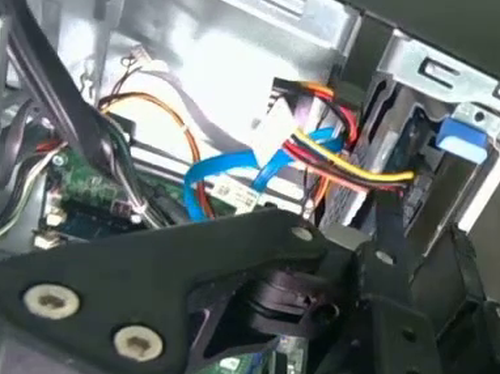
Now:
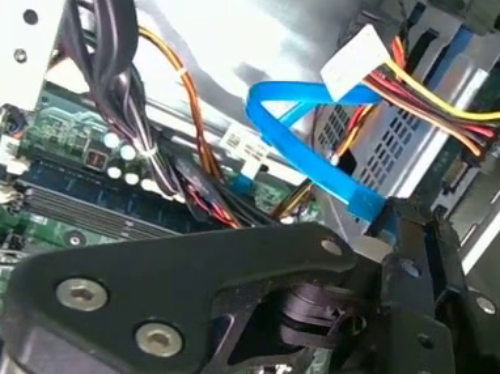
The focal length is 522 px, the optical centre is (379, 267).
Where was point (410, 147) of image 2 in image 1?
[347, 201]
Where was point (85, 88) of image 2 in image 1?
hidden
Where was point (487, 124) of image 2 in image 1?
[396, 185]
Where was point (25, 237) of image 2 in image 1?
hidden
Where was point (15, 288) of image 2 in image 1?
on the gripper
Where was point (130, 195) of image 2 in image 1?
hidden
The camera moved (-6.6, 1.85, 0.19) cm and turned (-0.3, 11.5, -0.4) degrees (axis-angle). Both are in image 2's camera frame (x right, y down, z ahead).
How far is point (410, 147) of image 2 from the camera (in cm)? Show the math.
Match in image 1: (347, 201)
Lens distortion: small
With the camera's turn undone = (347, 201) rotated by (0.3, -11.5, 0.4) degrees = (239, 195)
Parallax in x = 239 - 410 = -171 px
Pixels from centre = 239 - 379 = -140 px
Depth = (focal length * move right - pixels from centre * move ahead) / parallax = (522 * (-6.6) - (-140) * 0.19) / (-171) = (-3445.2 - (-26.6)) / (-171) = -3418.6 / (-171) = 20.0 cm
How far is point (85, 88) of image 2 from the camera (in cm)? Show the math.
Match in image 1: hidden, so can't triangulate
Depth by eye ~ 26.7 cm
